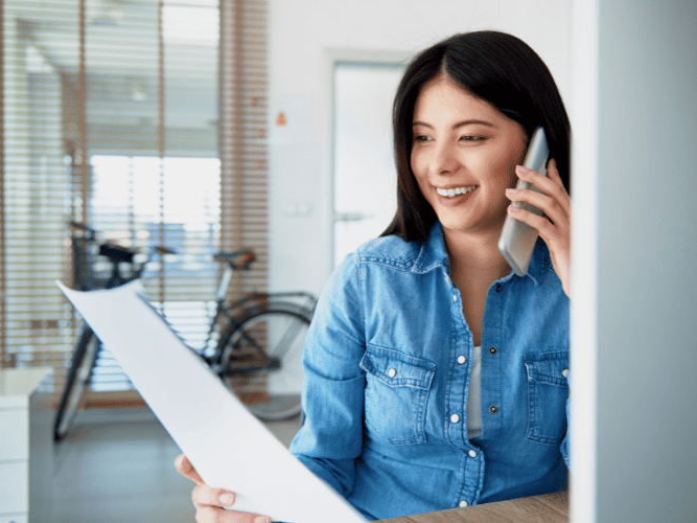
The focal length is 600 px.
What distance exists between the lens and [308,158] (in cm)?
394

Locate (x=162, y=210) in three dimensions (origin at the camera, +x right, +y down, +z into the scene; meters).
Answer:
(-1.19, -0.32, 3.80)

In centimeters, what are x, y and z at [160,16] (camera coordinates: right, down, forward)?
(-119, -154, 373)

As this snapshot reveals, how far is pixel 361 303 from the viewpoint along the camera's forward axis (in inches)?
36.5

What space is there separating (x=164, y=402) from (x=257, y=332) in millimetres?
3403

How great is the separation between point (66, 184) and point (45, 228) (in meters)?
0.30

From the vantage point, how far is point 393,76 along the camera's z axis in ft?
13.4

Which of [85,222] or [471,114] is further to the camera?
[85,222]

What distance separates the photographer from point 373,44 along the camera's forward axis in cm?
400

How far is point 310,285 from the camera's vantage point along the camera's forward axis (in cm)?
397

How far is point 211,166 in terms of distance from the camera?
384cm

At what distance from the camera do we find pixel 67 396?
3.31 m

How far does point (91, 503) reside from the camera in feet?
8.00

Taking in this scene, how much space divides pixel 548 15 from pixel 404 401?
3.39 meters

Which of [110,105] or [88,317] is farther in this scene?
[110,105]

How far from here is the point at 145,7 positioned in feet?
12.2

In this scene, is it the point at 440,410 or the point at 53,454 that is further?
the point at 53,454

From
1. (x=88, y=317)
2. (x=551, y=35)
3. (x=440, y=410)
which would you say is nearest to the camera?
(x=88, y=317)

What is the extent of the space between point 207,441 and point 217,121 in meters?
3.62

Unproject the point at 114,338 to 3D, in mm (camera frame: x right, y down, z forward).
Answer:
(-178, 59, 451)

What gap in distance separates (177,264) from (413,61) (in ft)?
10.0

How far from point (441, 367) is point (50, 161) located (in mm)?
3503

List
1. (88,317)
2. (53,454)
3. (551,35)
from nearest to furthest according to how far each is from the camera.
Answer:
1. (88,317)
2. (53,454)
3. (551,35)
